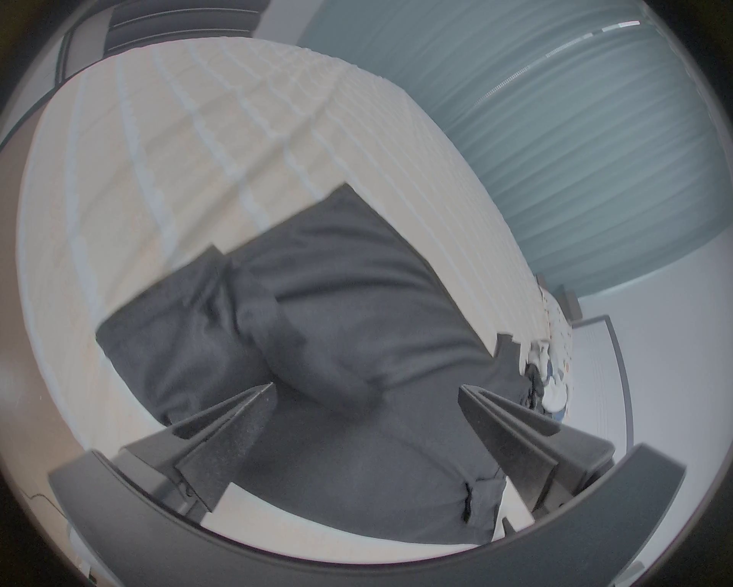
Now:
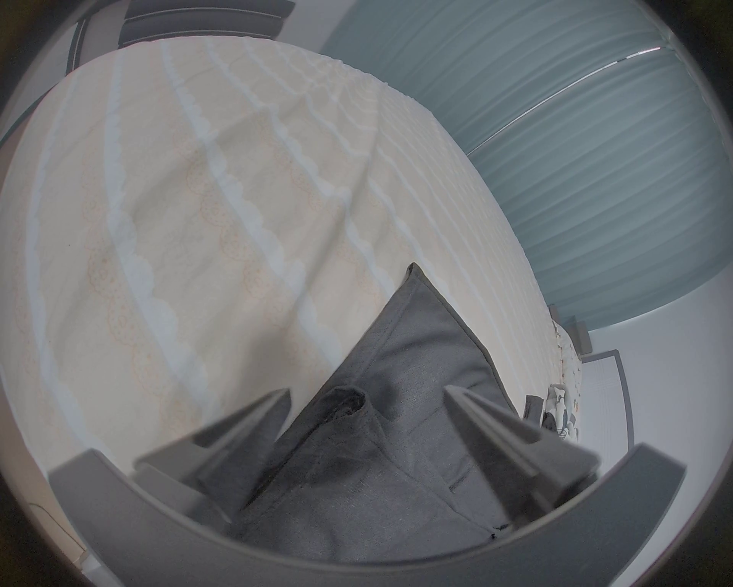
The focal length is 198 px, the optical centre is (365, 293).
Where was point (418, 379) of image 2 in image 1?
[338, 256]
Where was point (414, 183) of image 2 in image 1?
[359, 136]
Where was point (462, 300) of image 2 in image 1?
[402, 221]
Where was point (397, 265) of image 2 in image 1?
[329, 182]
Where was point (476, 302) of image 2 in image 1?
[421, 228]
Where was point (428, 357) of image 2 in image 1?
[351, 244]
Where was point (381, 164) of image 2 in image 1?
[327, 122]
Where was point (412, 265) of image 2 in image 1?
[343, 183]
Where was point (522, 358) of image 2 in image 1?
[490, 297]
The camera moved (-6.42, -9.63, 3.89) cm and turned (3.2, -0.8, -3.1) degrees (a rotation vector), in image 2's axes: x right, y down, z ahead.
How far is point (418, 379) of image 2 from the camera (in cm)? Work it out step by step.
Same point in image 1: (338, 256)
Lens distortion: small
With the camera's turn undone = (338, 256) rotated by (-3.2, 0.8, 3.1) degrees = (343, 266)
Parallax in y = 266 - 379 = -113 px
Pixels from centre = 266 - 293 = -27 px
Depth = (focal length * move down - pixels from centre * move ahead) / parallax = (198 * (-9.63) - (-27) * 3.89) / (-113) = (-1906.74 - (-105.03)) / (-113) = -1801.71 / (-113) = 15.9 cm
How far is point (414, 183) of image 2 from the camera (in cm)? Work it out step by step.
Same point in image 1: (359, 136)
Lens distortion: too large to triangulate
Depth by eye ~ 27.2 cm
